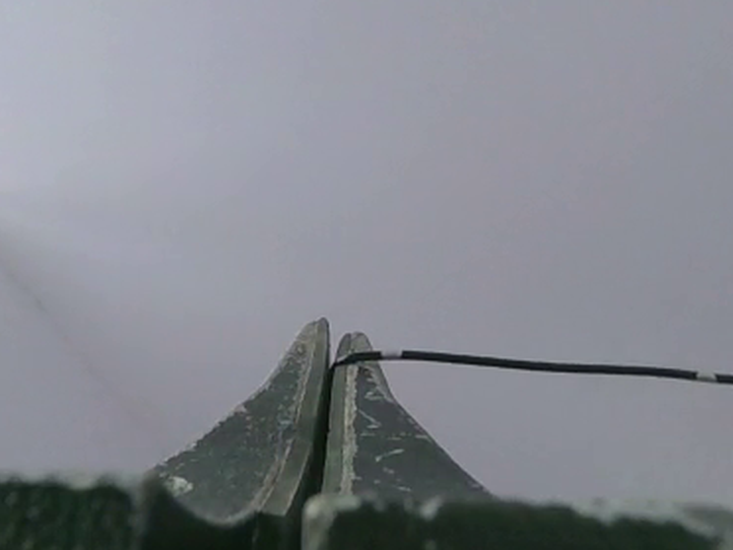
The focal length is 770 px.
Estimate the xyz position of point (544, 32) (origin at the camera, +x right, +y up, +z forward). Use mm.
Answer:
(154, 210, 658)

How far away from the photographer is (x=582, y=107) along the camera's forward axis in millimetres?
668

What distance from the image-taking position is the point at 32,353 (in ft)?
2.434

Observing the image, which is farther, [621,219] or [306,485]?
[621,219]

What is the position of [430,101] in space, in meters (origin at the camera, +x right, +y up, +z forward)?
(0.057, 0.155, 0.683)

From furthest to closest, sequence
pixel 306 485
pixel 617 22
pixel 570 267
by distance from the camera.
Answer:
pixel 570 267, pixel 617 22, pixel 306 485

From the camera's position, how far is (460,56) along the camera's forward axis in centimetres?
67.1

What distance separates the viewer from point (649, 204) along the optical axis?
0.679 m

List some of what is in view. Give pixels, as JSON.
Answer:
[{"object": "thin black cable", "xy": [629, 371]}]

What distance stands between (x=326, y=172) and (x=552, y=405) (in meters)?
0.303

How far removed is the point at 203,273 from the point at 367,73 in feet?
0.804

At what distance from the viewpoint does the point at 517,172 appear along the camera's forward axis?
0.687 m

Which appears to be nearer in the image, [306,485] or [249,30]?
[306,485]

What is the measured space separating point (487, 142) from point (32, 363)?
47.2cm

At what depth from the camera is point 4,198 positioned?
752mm

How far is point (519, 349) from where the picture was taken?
72.2 centimetres

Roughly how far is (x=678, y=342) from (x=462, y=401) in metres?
0.205

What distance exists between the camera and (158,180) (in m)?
0.729
